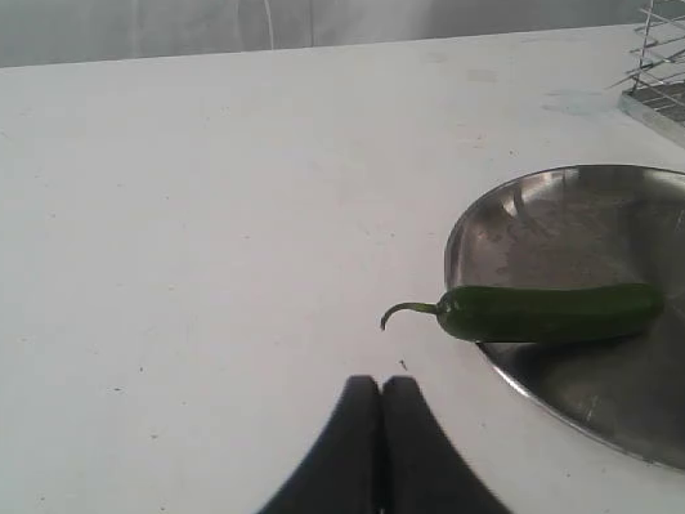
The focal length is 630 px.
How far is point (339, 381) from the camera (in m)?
0.320
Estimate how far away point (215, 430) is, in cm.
29.6
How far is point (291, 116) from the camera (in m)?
0.578
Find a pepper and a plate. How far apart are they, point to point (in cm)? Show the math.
Pepper: pixel (549, 312), depth ≈ 32.2 cm
Plate: pixel (684, 384), depth ≈ 31.8 cm
Offset in the image plane ≈ 7.4 cm
Depth offset = 32.2 - 31.8 = 0.4 cm
Distance = sqrt(offset in the image plane^2 + depth offset^2) = sqrt(7.4^2 + 0.4^2) = 7.4 cm
